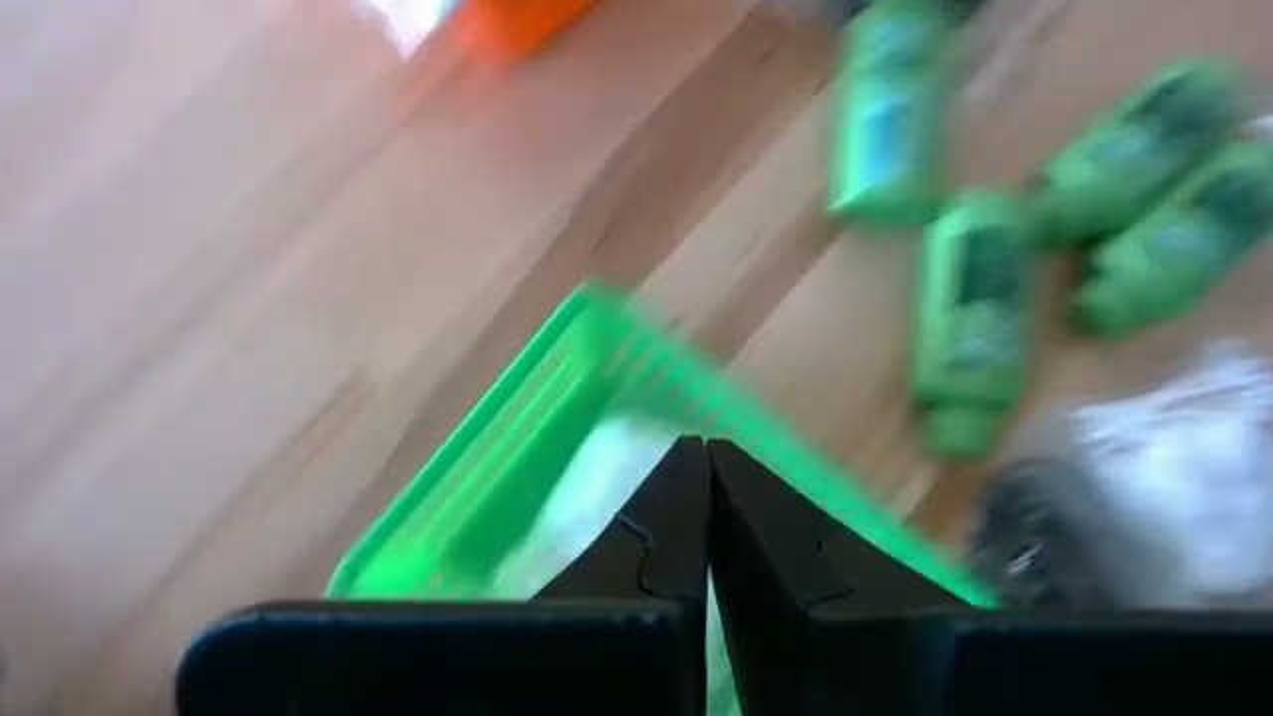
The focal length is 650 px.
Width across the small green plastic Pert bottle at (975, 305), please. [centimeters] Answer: 3.9 cm.
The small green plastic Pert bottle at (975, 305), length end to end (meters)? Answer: 0.100 m.
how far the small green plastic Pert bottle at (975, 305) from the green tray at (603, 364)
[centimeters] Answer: 13.6 cm.
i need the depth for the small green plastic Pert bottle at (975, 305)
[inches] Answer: 9.1 in.
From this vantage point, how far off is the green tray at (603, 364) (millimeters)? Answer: 235 mm.
